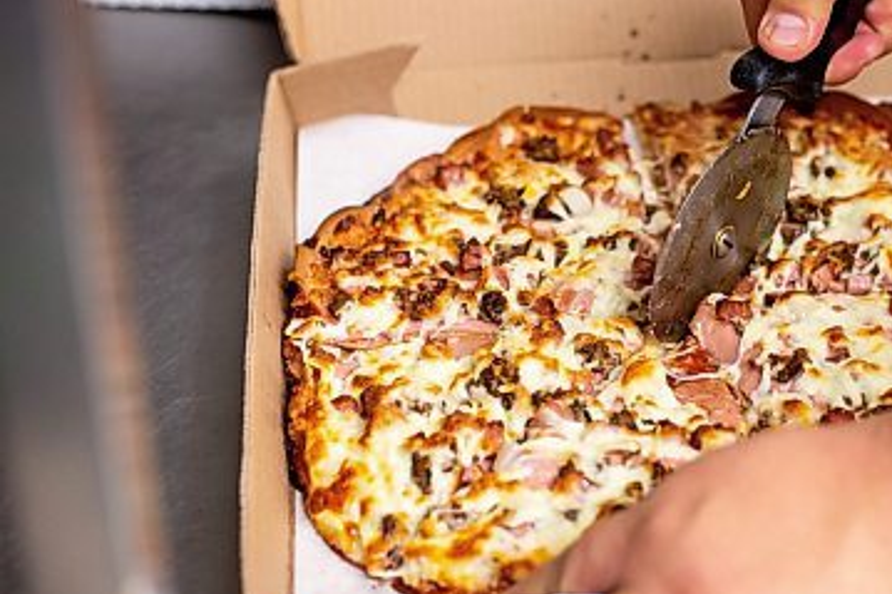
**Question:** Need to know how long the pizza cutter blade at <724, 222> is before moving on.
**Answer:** It's about 10.5 cm long.

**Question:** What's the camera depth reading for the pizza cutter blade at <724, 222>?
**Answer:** Approximately 97.8 cm.

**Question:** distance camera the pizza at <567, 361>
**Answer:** 94.7 cm, roughly.

